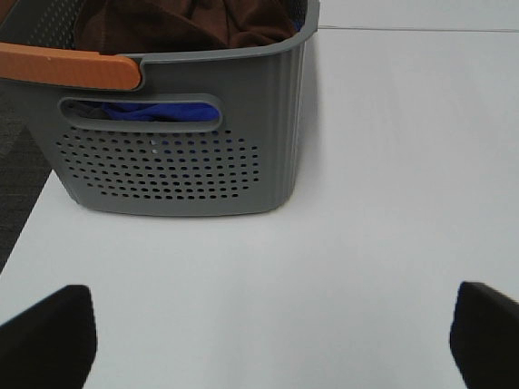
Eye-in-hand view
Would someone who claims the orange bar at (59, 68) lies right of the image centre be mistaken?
Yes

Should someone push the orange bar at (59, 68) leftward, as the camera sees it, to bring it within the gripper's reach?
No

